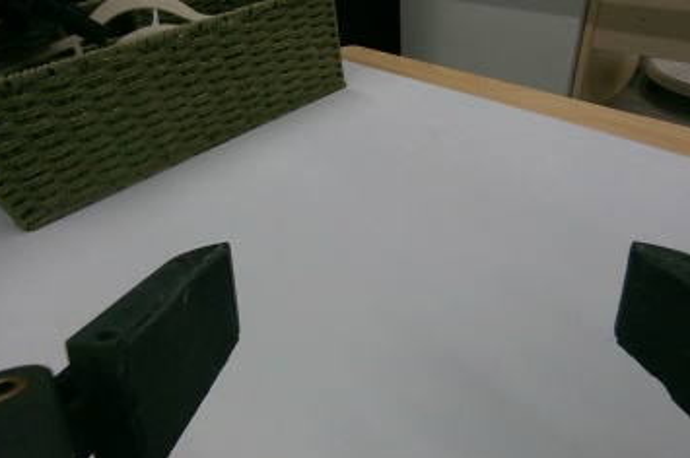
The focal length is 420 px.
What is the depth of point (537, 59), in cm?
145.5
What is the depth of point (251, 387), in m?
0.238
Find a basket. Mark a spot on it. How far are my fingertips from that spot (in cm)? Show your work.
Where the fingertips would meet: at (421, 257), depth ≈ 11.2 cm
Basket: at (172, 107), depth ≈ 40.7 cm
Forward = object depth − fingertip depth = 40.7 − 11.2 = 29.5 cm
Right of the fingertips ≈ -21.8 cm
Down from the fingertips ≈ -12.8 cm
Straight-line distance = √(forward² + right² + down²) = √(29.5² + (-21.8)² + (-12.8)²) = 38.9 cm
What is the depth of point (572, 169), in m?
0.364
